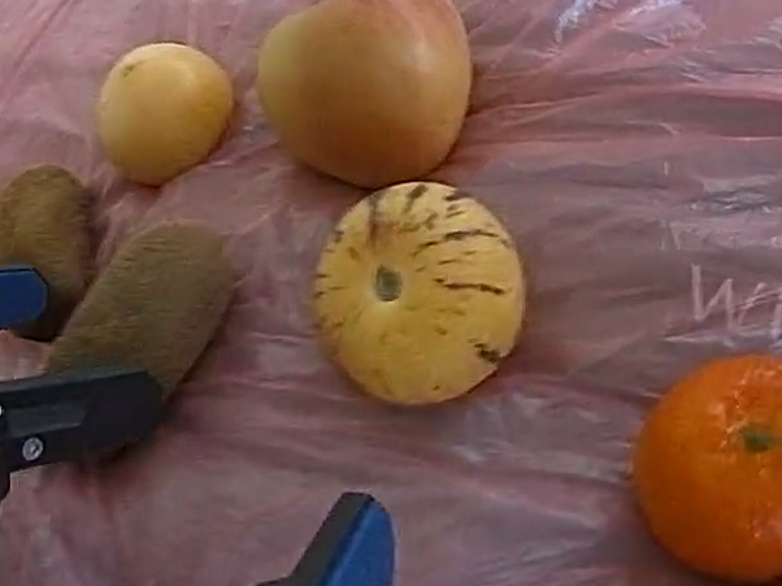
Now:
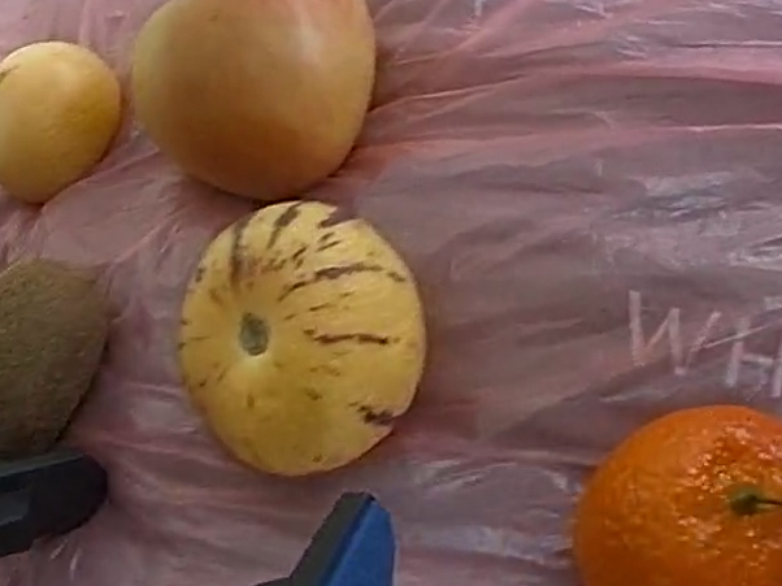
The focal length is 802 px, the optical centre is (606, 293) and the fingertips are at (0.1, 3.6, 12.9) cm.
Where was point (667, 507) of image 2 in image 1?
[711, 444]
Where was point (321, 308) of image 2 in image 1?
[449, 262]
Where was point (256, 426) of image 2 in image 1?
[388, 358]
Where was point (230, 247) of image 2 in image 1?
[368, 214]
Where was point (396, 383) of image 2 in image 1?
[505, 328]
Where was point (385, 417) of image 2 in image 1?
[493, 356]
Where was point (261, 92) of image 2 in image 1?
[385, 96]
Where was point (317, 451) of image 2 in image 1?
[438, 381]
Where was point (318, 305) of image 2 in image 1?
[447, 260]
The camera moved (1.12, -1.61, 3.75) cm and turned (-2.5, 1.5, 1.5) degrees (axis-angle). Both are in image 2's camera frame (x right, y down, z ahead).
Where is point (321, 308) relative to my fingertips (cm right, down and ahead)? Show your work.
Same point in image 1: (449, 262)
Lens distortion: too large to triangulate
Depth by eye ≈ 13.8 cm
Right of the camera ≈ -5.1 cm
Down from the camera ≈ 0.3 cm
From the fingertips = (right, down, depth) - fingertips = (-5.1, 0.3, 13.8) - (0.1, 3.6, 12.9) = (-5.2, -3.3, 0.9) cm
If I closed now, would that point be between the fingertips? no
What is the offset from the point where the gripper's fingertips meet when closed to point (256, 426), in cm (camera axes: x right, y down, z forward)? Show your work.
Same point in image 1: (388, 358)
Lens distortion: too large to triangulate
Depth by eye ≈ 13.8 cm
Right of the camera ≈ -6.5 cm
Down from the camera ≈ 2.5 cm
From the fingertips = (right, down, depth) - fingertips = (-6.5, 2.5, 13.8) - (0.1, 3.6, 12.9) = (-6.6, -1.1, 0.9) cm
If I closed now, would that point be between the fingertips? no
